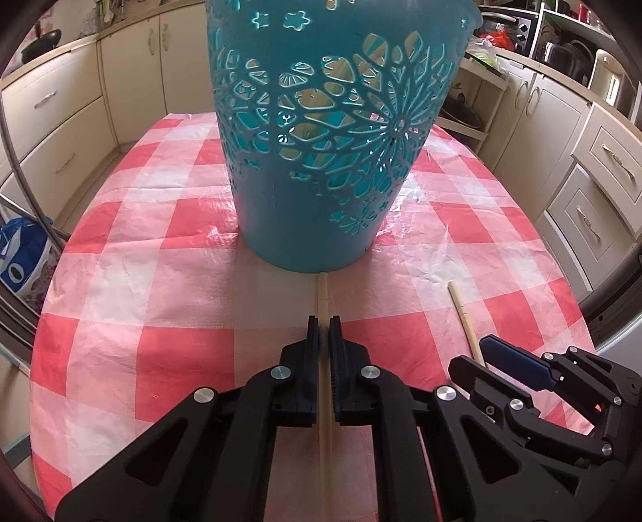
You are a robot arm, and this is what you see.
Input: At which pixel can you see the teal cut-out basket, and how far away, in mm? Format: JSON
Output: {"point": [333, 161], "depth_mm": 87}
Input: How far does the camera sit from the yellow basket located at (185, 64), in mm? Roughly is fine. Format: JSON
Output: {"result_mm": null}
Input: Guess how far the spot at pixel (355, 219) is from the lens. Report lengths in mm. Roughly is fine. Format: JSON
Output: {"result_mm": 121}
